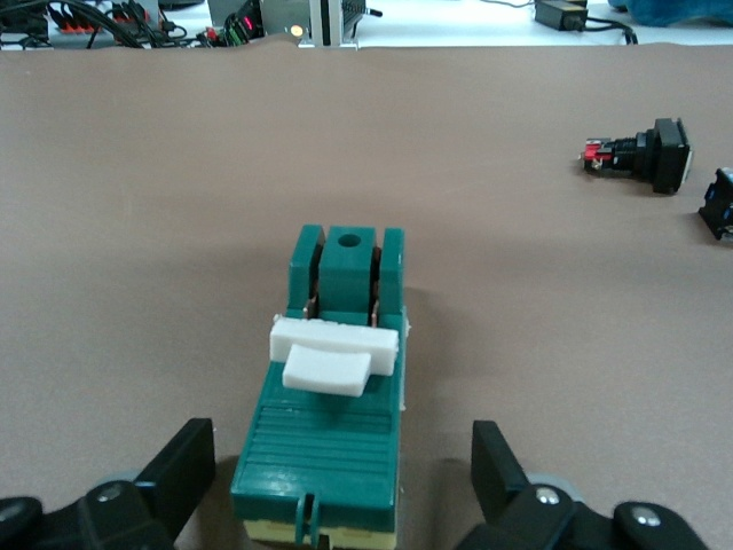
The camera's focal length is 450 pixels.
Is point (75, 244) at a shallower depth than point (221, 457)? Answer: No.
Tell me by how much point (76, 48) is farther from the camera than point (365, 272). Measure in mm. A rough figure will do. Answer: 490
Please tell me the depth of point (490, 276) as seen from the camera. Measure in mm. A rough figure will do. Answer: 228
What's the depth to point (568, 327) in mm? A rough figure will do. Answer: 200
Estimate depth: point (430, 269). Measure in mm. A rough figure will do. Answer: 233
